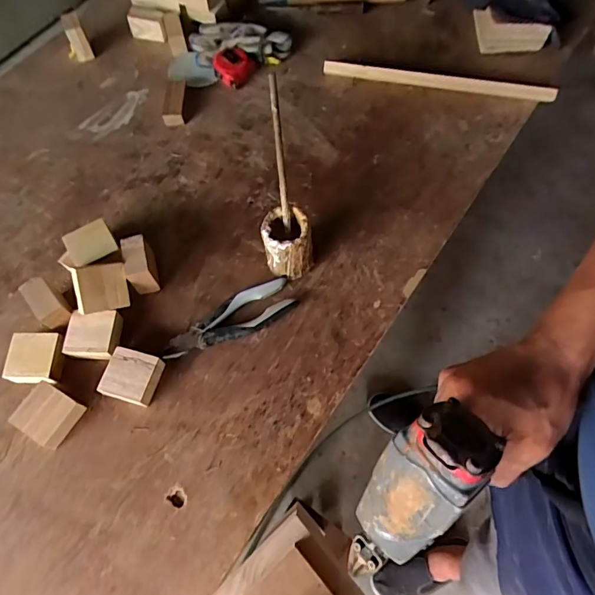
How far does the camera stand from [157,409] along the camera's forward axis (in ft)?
1.914

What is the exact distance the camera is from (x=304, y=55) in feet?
2.576

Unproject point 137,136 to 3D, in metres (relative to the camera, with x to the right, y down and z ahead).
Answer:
(-0.264, -0.265, 0.750)

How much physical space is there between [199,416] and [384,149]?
49.0 centimetres

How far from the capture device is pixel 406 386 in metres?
1.270

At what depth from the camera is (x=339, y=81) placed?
76.9 cm

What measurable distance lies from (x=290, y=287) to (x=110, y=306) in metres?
0.245

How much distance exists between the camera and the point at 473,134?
720mm

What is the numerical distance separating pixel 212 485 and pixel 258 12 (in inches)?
31.58

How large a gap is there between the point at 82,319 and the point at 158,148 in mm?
313

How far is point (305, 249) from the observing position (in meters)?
0.596

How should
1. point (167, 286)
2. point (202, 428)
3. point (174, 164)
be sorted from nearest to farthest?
point (202, 428) → point (167, 286) → point (174, 164)

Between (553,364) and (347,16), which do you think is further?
(347,16)

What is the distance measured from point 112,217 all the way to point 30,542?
44.0 centimetres

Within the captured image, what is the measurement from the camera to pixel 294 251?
585 millimetres

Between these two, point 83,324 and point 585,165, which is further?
point 585,165

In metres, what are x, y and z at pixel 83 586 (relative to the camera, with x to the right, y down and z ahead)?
(-0.235, 0.319, 0.501)

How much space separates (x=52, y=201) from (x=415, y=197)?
0.557 meters

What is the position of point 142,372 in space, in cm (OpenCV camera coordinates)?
(-19.6, 9.5, 57.3)

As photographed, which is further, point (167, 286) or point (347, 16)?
point (347, 16)

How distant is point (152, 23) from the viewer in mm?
783

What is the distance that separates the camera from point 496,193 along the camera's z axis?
1.315 m

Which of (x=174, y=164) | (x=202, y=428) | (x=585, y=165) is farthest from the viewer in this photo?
(x=585, y=165)
